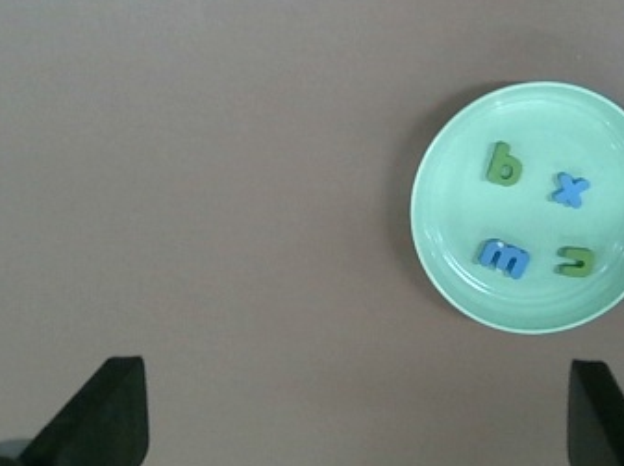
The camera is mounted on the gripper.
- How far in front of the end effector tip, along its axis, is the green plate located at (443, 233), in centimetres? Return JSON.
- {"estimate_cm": 40.5}
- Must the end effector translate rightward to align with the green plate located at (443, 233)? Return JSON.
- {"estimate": true}
